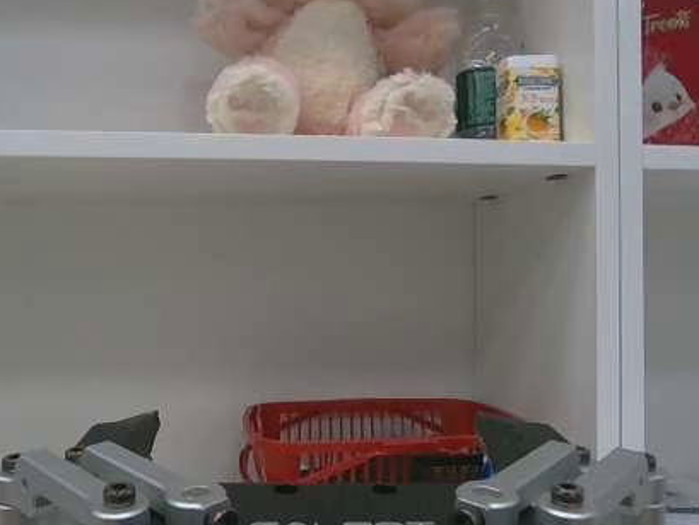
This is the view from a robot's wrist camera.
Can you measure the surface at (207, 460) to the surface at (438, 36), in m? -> 0.474
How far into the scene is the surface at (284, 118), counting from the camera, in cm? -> 49.9
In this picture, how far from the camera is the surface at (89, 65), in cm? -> 67.1
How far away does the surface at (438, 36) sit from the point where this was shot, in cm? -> 61.3
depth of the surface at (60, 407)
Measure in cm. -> 65.6
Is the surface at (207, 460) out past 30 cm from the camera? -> Yes.
